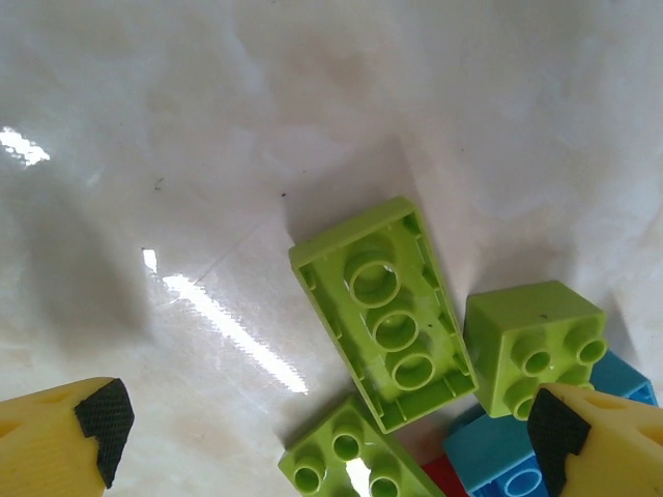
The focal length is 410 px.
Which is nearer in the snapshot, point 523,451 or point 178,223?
point 178,223

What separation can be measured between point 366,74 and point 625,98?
0.071 metres

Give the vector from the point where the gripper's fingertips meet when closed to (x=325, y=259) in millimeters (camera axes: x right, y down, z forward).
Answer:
(-1, -32, 6)

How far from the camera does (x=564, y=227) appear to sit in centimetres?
11.9

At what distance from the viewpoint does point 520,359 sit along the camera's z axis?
4.35 inches

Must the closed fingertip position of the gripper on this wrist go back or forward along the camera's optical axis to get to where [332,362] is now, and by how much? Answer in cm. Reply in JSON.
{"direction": "forward", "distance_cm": 2.9}

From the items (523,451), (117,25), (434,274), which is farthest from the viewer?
(523,451)

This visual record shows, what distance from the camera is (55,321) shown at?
0.331ft

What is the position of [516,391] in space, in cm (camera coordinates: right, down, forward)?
(5.5, 4.0, 11.7)

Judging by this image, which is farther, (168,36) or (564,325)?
(564,325)

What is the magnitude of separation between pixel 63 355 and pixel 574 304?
0.466 feet

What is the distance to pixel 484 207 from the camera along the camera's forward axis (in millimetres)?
111

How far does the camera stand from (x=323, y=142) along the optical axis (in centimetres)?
9.6

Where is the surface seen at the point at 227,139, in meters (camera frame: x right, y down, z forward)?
(-0.022, -0.025, 0.091)

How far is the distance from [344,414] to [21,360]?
0.290 ft

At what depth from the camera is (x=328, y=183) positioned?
100 millimetres

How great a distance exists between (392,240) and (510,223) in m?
0.039

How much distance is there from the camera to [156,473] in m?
0.128

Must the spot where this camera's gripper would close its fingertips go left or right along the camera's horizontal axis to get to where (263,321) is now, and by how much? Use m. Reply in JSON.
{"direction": "left", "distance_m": 0.018}

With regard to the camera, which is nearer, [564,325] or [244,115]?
[244,115]

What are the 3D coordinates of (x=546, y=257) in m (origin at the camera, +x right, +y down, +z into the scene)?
(0.067, 0.002, 0.122)

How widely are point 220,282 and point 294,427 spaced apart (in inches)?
2.28

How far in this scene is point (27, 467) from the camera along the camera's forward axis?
0.064 metres

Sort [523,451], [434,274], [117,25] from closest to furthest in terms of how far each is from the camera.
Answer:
[117,25] < [434,274] < [523,451]

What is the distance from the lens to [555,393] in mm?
84

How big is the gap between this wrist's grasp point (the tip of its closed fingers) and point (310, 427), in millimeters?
45

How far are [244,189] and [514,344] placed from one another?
8.3 cm
